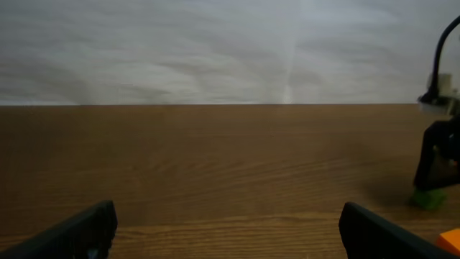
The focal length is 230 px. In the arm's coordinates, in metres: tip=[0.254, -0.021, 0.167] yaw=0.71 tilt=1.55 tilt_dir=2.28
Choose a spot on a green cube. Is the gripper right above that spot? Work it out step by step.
Green cube: pixel (429, 199)
Going straight down, the gripper lands: below the picture
Offset right in the picture ≈ 0.295 m
Offset up in the picture ≈ 0.201 m
Picture right, in the arm's axes = (cos(yaw), sin(yaw)) = (cos(0.71), sin(0.71)) = (0.758, 0.652)
Picture up, in the arm's axes = (-sin(yaw), cos(yaw)) = (-0.652, 0.758)
Move = offset right × picture right + offset up × picture up = 0.295 × (0.758, 0.652) + 0.201 × (-0.652, 0.758) = (0.093, 0.345) m
Target = tip + move = (0.254, -0.021) + (0.093, 0.345) = (0.347, 0.324) m
Distance to move = √(0.093² + 0.345²) = 0.357 m
Lined up (within 0.02 m)? 0.357 ≥ 0.02, so no
